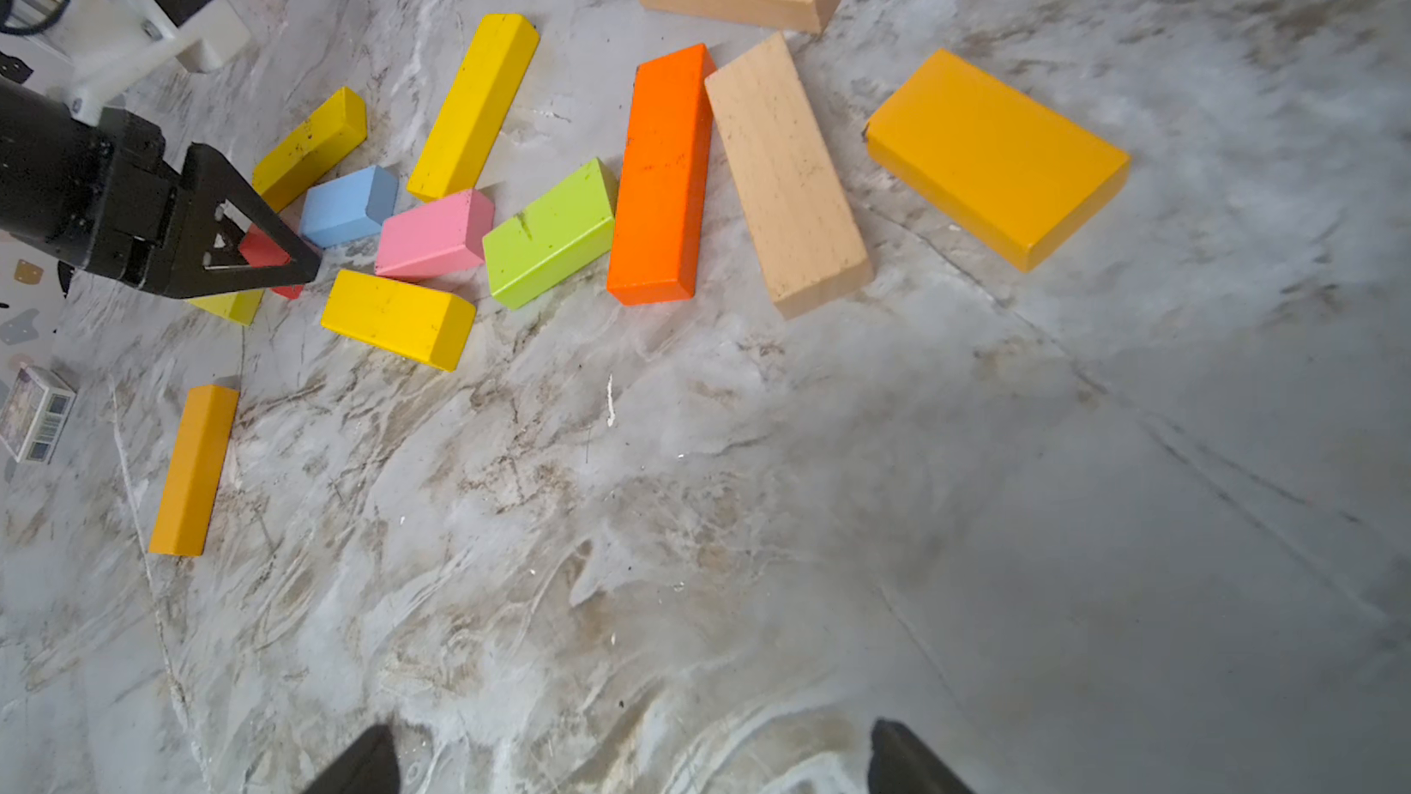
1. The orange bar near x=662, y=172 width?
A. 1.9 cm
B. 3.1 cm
B
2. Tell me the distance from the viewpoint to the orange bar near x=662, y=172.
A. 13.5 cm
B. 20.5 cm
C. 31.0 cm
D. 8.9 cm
B
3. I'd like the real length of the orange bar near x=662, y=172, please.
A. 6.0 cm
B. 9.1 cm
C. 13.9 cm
B
